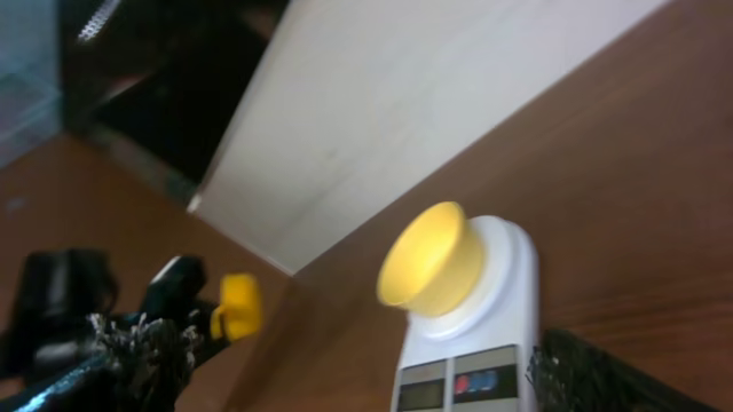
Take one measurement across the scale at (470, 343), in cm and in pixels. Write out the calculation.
Actual size: about 11.3 cm
Edge pixels: (403, 307), (537, 307)
Size in the image = 537 - 403 = 134 px
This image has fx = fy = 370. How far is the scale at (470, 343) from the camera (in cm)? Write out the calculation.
Distance from the camera = focal length * actual size / size in the image = 370 * 11.3 / 134 = 31.2 cm
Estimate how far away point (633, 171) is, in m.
0.322
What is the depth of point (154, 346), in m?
0.082
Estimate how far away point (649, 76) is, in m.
0.384
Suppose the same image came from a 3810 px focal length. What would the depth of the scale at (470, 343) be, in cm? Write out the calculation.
Distance from the camera = focal length * actual size / size in the image = 3810 * 11.3 / 134 = 321.3 cm
